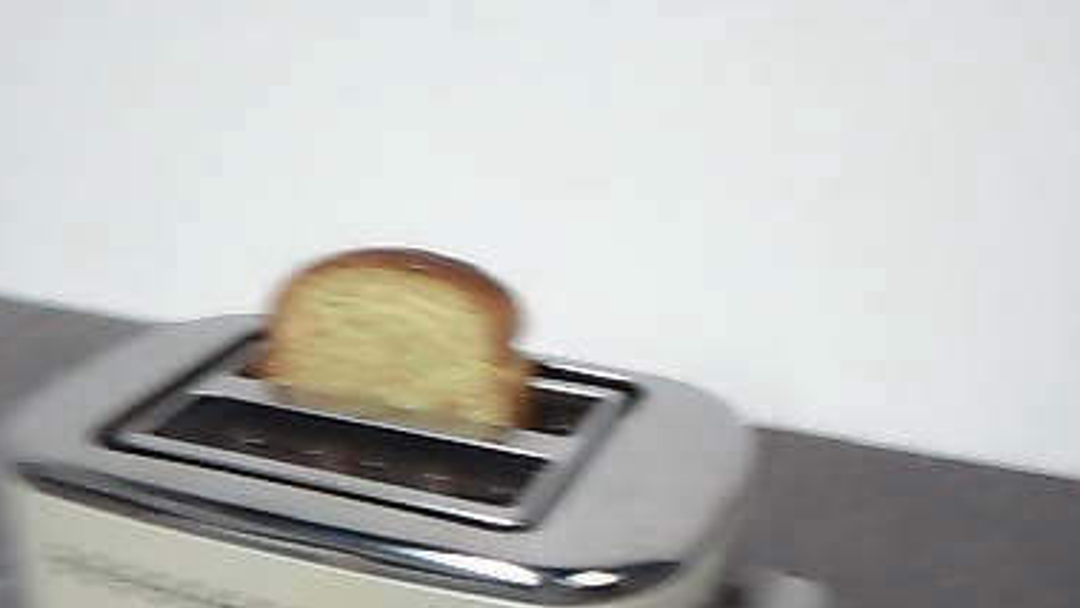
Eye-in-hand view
Along its longest axis, the bread at (375,329) measures 8.7 centimetres.
The real-world width of the bread at (375,329) is close to 5.6 centimetres.
The toaster at (267,580) sits 39.2 centimetres from the camera.
